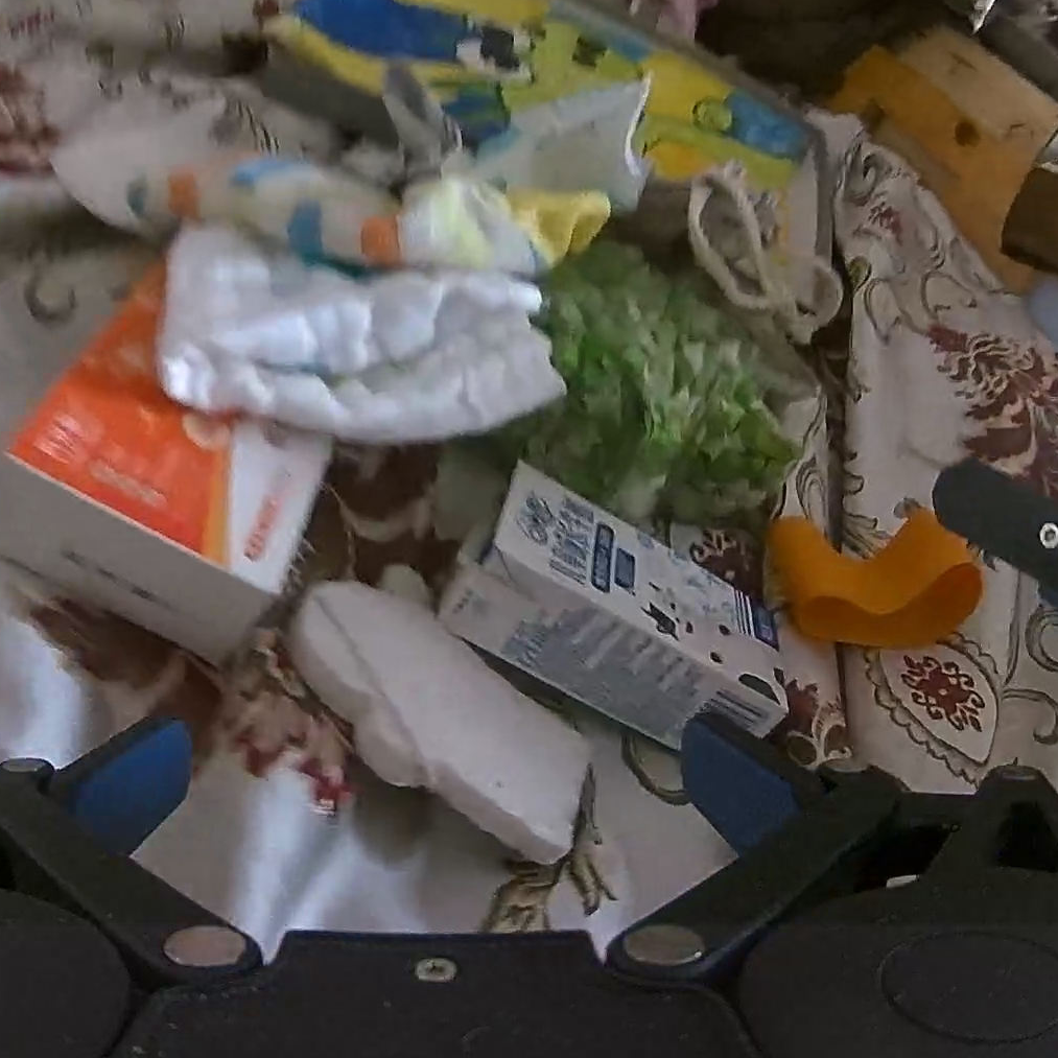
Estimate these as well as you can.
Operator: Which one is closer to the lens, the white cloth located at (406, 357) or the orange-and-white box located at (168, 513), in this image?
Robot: The orange-and-white box is closest.
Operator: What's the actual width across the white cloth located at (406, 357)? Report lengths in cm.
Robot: Something like 4.7 cm.
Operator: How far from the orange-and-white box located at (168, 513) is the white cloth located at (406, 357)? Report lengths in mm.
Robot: ~79 mm
